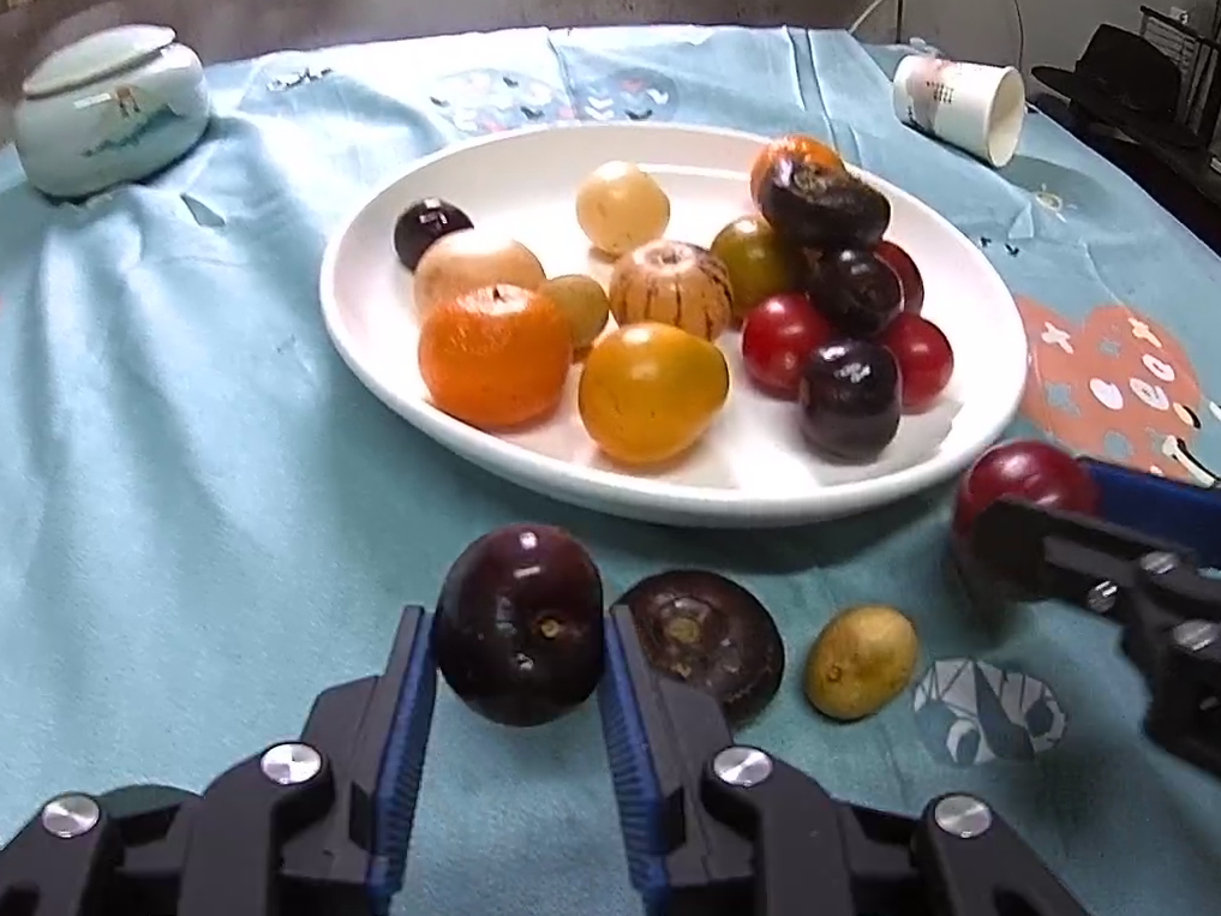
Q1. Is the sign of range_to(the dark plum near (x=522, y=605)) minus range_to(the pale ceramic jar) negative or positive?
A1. negative

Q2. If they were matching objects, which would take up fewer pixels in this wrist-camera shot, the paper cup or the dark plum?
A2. the paper cup

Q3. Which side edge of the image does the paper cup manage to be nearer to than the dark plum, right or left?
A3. right

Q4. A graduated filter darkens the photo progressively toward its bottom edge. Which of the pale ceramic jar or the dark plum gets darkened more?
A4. the dark plum

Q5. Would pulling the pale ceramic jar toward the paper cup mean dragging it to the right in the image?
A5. yes

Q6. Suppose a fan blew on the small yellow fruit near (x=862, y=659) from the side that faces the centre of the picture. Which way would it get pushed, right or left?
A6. right

